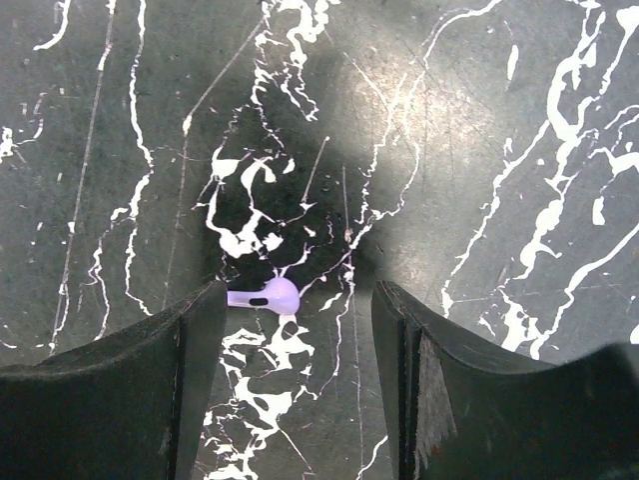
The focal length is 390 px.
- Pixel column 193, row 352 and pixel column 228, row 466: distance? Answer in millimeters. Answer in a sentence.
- The segment joining pixel column 193, row 352 and pixel column 228, row 466 has a length of 129 mm.
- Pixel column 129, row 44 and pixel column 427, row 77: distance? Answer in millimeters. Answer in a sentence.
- The segment joining pixel column 129, row 44 and pixel column 427, row 77 has a length of 102 mm.
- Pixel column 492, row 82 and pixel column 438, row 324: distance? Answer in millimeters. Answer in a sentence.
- The segment joining pixel column 492, row 82 and pixel column 438, row 324 has a length of 91 mm.
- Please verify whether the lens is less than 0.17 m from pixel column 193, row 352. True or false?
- true
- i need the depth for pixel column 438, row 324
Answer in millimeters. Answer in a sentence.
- The camera sees pixel column 438, row 324 at a depth of 98 mm.
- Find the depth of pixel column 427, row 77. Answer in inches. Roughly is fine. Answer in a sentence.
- Pixel column 427, row 77 sits 5 in from the camera.
